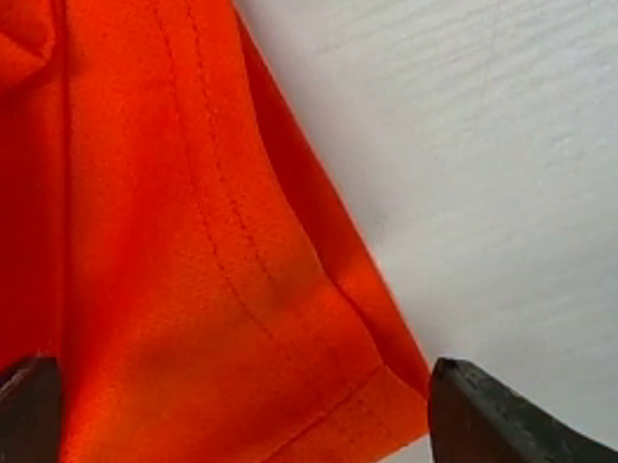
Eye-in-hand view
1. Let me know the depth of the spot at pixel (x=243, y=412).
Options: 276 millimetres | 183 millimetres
183 millimetres
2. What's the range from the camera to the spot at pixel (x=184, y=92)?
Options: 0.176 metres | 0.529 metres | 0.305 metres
0.176 metres
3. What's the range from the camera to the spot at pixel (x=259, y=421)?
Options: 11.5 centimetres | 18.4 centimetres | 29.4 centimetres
18.4 centimetres
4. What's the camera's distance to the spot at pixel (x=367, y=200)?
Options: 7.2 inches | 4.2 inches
7.2 inches
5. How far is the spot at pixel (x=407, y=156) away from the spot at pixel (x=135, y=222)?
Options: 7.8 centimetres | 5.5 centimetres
5.5 centimetres
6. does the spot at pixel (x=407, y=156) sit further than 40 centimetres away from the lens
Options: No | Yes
No
